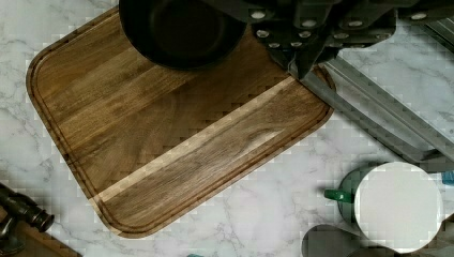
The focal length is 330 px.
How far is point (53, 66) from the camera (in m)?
0.49
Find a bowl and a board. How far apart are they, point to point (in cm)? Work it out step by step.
Bowl: at (179, 32), depth ≈ 49.3 cm
Board: at (177, 129), depth ≈ 48.5 cm
Offset across the image ≈ 14.4 cm
Depth offset = 49.3 - 48.5 = 0.8 cm
Total distance = √(offset across the image² + depth offset²) = √(14.4² + 0.8²) = 14.4 cm
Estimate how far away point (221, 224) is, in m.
0.48
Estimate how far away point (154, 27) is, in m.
0.49
